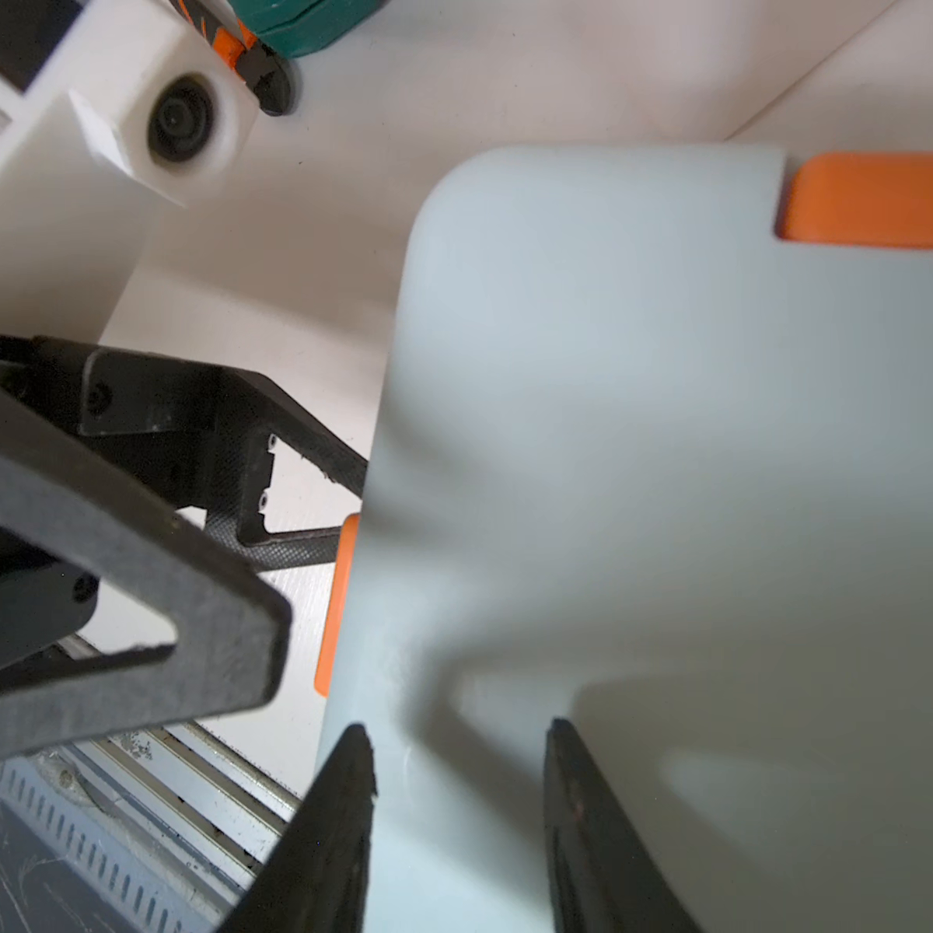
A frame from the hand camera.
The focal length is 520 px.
### Checking alignment with the lid @ (742,484): does the arm go left or right?
(A) right (B) left
(A) right

### Measured only along the gripper's pointing direction, how far away from the fingertips is the lid @ (742,484) in mm?
16 millimetres

### In its own camera frame, must the tool tip rise or drop to point straight at the lid @ (742,484)?
(A) up (B) down
(A) up

